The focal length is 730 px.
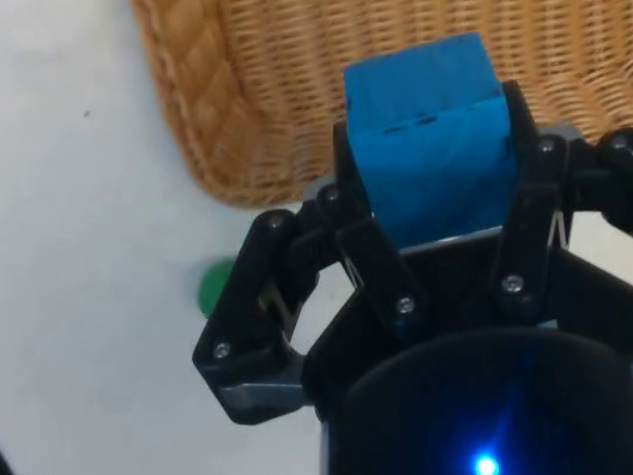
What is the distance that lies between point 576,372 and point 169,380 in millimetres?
479

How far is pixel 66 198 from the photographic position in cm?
48.4

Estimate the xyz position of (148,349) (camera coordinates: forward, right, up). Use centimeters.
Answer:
(54.3, -12.3, -8.2)

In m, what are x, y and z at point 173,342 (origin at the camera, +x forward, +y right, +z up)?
(0.539, -0.105, -0.077)

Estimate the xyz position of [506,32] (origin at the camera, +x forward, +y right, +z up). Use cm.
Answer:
(41.6, 10.9, 11.7)

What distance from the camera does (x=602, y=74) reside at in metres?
0.43

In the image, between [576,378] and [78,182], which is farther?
[78,182]

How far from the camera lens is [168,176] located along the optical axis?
474 millimetres

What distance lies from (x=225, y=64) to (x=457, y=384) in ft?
1.11

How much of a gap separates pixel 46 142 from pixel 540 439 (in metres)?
0.42

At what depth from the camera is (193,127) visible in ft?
1.29

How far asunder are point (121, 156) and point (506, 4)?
25.1 cm

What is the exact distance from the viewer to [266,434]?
583 millimetres

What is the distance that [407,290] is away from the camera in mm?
140

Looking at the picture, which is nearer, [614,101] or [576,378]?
[576,378]

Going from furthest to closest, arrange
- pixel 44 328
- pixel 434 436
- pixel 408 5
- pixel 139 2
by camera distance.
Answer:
pixel 44 328 → pixel 408 5 → pixel 139 2 → pixel 434 436

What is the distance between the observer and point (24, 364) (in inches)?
21.72

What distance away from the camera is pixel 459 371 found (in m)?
0.12

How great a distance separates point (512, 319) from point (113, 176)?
1.260ft

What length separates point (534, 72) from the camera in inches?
16.87

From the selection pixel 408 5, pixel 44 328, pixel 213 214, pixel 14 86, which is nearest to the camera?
pixel 408 5

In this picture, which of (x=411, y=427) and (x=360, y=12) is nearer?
(x=411, y=427)

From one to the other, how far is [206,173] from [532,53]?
20.1 centimetres
